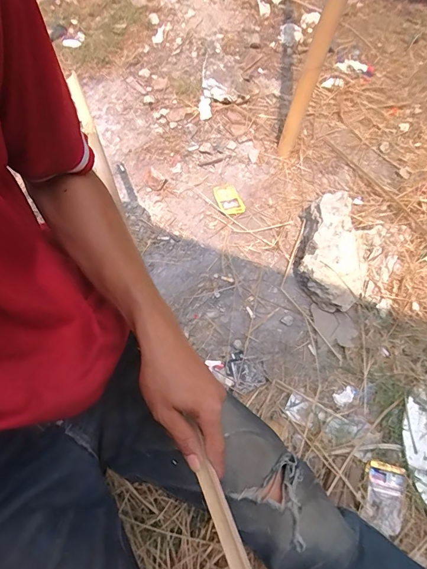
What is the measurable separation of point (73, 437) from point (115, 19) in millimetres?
1397

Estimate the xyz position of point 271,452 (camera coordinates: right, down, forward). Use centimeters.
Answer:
(8.2, 23.9, 53.7)

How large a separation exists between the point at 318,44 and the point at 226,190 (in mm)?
400

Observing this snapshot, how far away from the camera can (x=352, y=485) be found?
73.3 cm

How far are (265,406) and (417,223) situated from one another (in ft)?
2.184

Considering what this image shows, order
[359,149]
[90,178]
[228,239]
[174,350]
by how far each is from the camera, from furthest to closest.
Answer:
[359,149] > [228,239] > [90,178] > [174,350]

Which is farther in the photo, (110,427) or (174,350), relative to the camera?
(110,427)

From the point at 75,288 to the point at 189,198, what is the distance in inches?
25.30

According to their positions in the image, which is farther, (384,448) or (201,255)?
(201,255)

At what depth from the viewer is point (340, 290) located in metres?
0.884

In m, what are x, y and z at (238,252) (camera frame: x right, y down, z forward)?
(0.066, -0.084, 0.984)

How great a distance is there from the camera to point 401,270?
3.292ft

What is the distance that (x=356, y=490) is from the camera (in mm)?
727

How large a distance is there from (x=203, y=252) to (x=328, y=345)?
381 millimetres

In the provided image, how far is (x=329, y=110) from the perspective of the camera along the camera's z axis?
4.052ft

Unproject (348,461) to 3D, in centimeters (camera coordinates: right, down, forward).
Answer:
(27.0, 35.3, 75.3)

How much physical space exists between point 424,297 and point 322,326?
291 millimetres

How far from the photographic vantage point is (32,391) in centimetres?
35.9

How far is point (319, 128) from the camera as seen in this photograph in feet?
3.993

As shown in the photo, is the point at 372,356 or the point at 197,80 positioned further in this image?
the point at 197,80

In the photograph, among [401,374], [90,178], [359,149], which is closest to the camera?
[90,178]

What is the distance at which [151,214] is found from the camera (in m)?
1.001

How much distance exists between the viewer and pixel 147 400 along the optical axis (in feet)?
1.203
